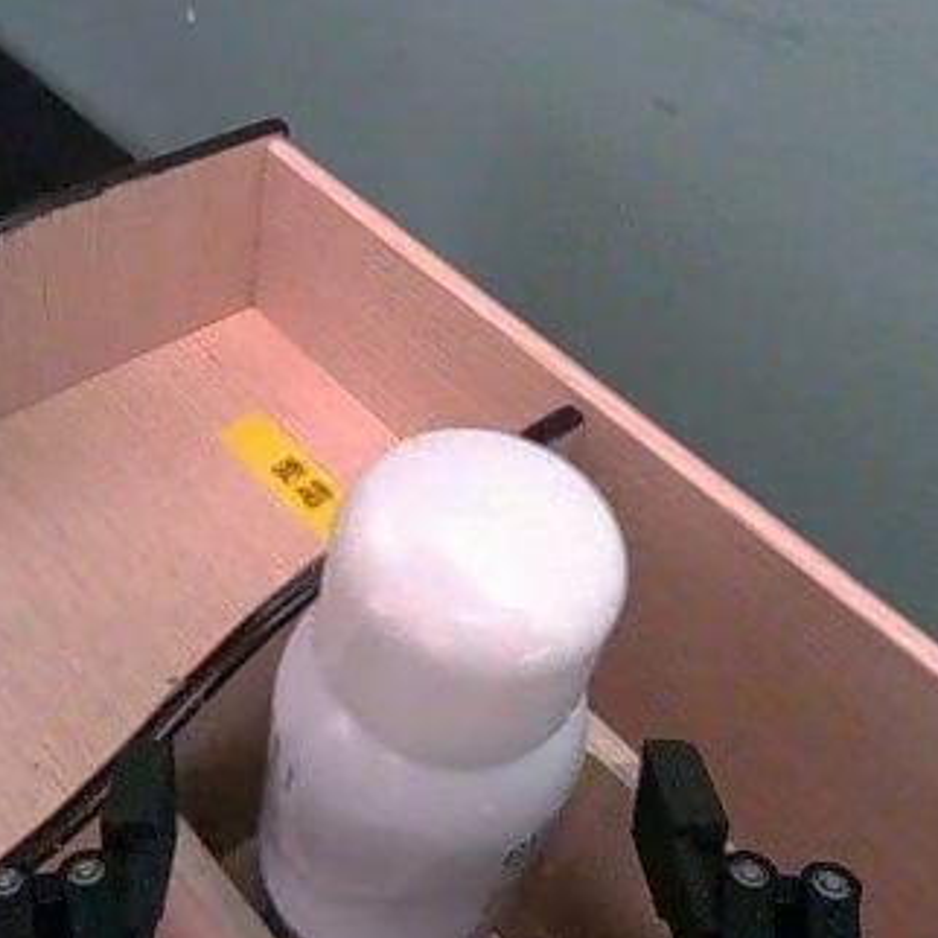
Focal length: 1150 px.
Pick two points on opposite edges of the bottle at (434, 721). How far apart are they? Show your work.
Real span ≈ 4.1 cm
Edge pixels: (279, 681), (580, 759)
Apparent span = √((580 − 279)² + (759 − 681)²) = 311 px
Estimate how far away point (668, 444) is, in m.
0.225
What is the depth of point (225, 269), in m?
0.301
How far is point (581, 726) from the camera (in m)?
0.153
